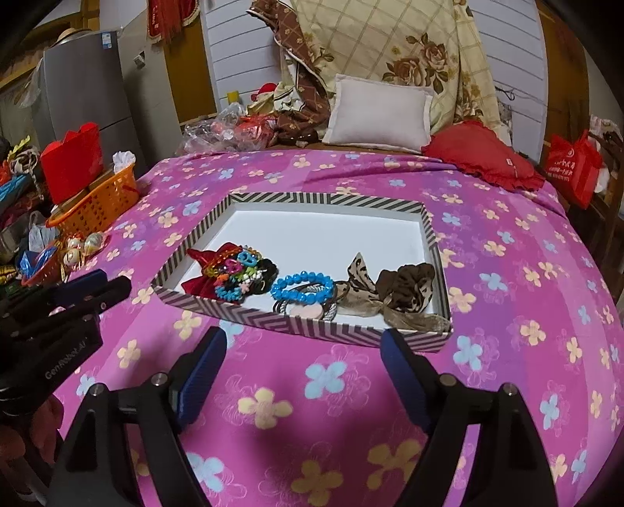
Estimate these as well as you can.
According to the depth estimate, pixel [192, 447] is 14.7 cm from the camera.
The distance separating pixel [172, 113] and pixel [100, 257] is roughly 132.8 cm.
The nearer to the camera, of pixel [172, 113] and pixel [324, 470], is pixel [324, 470].
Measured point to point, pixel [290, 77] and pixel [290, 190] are 74.9 cm apart.
